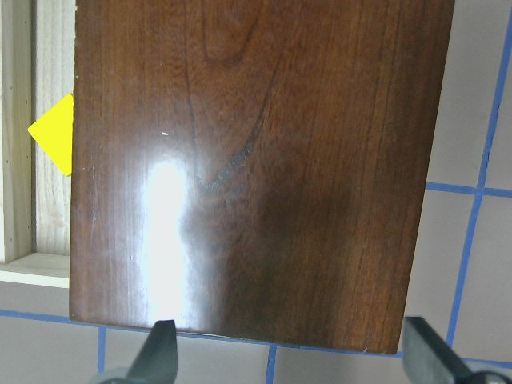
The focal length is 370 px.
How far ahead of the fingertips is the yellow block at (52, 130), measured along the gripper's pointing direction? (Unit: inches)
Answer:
6.1
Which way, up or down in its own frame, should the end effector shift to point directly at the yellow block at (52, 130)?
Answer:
up
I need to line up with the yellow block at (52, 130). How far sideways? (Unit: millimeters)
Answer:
182 left
